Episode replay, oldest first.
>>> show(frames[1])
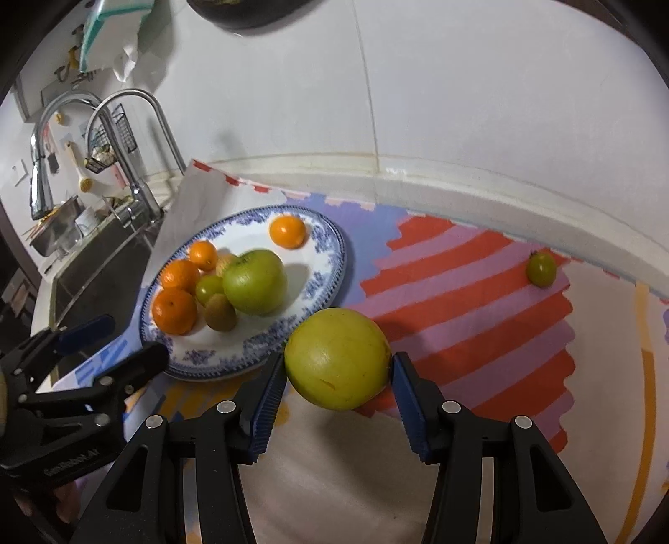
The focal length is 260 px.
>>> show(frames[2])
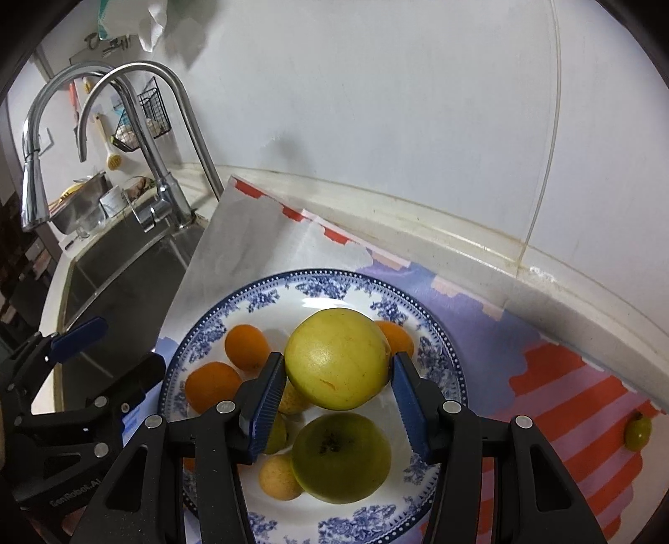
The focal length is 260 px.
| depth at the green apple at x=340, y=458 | 94 millimeters |
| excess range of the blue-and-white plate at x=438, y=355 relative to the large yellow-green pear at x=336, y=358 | 53 millimeters |
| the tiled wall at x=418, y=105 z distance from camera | 128 millimeters |
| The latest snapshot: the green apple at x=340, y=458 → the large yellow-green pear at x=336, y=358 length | 46 millimeters |
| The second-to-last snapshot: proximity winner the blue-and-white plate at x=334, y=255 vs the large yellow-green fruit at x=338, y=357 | The large yellow-green fruit |
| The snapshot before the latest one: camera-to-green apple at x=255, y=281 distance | 167 millimeters |
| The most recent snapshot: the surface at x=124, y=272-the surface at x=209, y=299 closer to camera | The surface at x=209, y=299 |
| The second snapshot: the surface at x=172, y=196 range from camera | 359 millimeters |
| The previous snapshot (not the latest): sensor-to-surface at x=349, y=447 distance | 123 millimeters |
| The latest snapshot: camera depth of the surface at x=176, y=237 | 389 millimeters |
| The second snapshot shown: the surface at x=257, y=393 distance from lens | 84 millimeters |
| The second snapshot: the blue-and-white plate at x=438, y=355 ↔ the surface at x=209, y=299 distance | 195 millimeters |
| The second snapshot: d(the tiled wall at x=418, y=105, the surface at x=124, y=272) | 517 millimeters |
